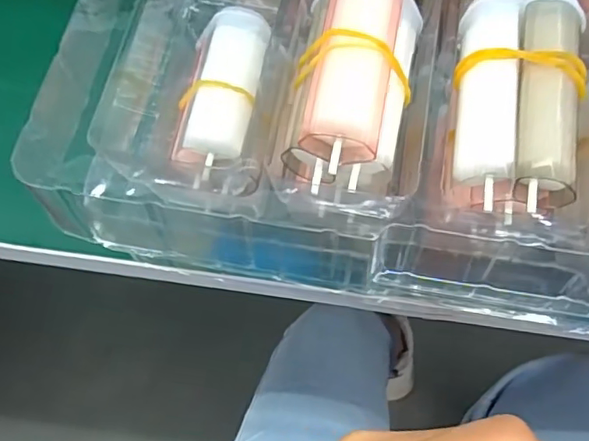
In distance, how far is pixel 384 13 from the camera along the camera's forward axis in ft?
0.58

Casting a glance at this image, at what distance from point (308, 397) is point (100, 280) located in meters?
0.63

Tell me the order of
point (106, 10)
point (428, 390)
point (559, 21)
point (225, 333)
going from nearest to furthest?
point (559, 21), point (106, 10), point (428, 390), point (225, 333)

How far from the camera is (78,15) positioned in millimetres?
192

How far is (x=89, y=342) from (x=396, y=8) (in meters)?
0.91

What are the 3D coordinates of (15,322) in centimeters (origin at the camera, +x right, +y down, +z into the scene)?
(-46.0, 17.1, 96.1)

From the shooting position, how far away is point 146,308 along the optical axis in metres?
0.98

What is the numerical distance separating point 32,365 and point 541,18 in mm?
966

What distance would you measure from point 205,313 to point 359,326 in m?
0.51

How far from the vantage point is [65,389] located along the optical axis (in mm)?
939

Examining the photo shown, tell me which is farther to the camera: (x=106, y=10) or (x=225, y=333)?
(x=225, y=333)

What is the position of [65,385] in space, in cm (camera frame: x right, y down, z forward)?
(-37.4, 27.3, 94.1)

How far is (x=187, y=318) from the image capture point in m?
0.98

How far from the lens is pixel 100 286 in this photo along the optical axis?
97.7 centimetres

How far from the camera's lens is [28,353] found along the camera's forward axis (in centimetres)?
94.3

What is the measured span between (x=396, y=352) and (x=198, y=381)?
0.36m

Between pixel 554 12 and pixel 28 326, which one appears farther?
pixel 28 326

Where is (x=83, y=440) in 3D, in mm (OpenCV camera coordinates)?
(-341, 361, 926)

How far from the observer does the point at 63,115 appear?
19.2 centimetres

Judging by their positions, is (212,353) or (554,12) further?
(212,353)

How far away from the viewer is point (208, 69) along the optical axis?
216mm

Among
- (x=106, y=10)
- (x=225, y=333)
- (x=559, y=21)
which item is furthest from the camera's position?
(x=225, y=333)

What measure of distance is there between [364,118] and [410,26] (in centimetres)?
4.5
